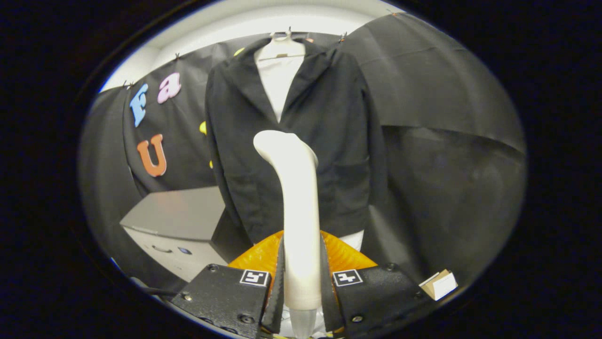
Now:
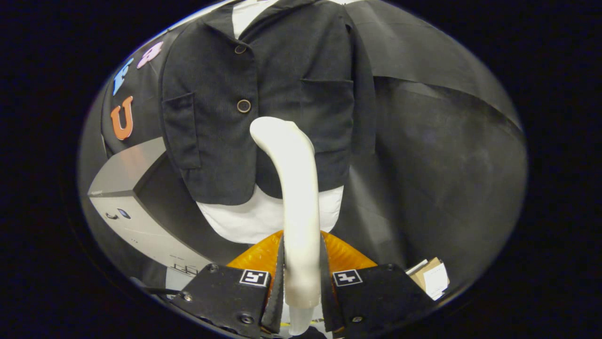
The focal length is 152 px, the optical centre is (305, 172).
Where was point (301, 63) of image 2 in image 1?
[335, 151]
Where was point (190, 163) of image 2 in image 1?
[253, 217]
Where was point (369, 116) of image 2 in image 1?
[382, 178]
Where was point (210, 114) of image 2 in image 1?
[271, 186]
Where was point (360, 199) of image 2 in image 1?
[381, 231]
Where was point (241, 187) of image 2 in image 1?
hidden
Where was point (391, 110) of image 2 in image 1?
[401, 155]
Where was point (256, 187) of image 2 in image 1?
hidden
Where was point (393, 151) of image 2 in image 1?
[405, 190]
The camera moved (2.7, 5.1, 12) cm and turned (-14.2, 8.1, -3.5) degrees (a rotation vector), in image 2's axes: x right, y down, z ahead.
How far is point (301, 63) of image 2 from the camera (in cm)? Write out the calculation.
Match in image 1: (335, 151)
Lens distortion: too large to triangulate
Estimated depth ≈ 14.5 cm
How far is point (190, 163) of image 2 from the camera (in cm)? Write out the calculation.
Match in image 1: (253, 217)
Lens distortion: too large to triangulate
Estimated depth ≈ 20.8 cm
